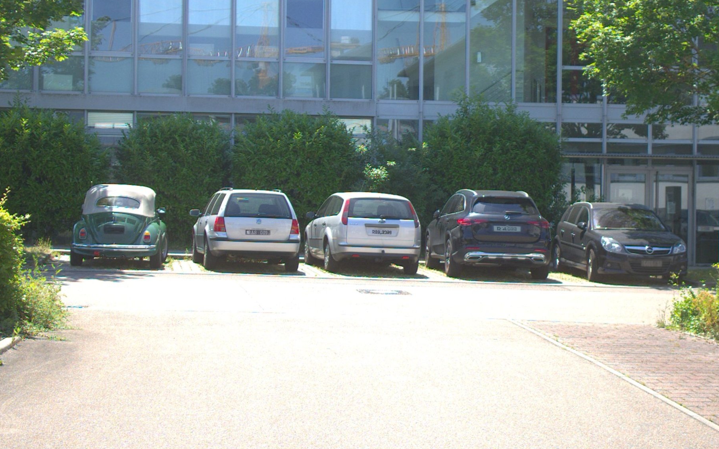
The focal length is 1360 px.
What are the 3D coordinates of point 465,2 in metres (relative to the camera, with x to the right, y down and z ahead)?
(2.85, -5.95, 36.70)

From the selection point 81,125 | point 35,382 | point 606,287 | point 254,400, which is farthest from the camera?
point 81,125

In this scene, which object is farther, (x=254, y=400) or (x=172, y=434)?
(x=254, y=400)

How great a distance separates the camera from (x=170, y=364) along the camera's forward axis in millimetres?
11768

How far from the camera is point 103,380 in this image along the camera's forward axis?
10.8 metres

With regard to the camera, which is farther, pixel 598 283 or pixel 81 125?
pixel 81 125

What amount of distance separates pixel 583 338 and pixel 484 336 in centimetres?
117

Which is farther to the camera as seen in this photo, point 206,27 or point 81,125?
point 206,27

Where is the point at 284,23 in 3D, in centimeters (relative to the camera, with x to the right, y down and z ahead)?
(-190, -505, 3440)

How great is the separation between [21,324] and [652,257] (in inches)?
556

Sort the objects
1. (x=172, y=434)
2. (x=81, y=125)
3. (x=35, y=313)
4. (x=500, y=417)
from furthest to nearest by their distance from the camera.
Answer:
1. (x=81, y=125)
2. (x=35, y=313)
3. (x=500, y=417)
4. (x=172, y=434)

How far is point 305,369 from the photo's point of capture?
1162 cm

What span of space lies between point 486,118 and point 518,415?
2190 cm

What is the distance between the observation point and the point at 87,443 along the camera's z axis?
8.23 meters

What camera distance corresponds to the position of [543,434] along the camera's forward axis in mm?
8758

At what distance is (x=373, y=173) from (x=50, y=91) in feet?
28.3

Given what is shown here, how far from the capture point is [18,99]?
32895 millimetres

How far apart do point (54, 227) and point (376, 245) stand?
8.38 meters

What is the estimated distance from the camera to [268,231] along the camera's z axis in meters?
24.0

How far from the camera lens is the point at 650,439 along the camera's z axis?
337 inches

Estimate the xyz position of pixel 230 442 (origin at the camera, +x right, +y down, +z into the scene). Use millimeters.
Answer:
(-784, 1319, 8279)

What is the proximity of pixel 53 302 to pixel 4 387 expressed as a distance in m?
3.90

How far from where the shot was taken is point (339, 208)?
2632cm
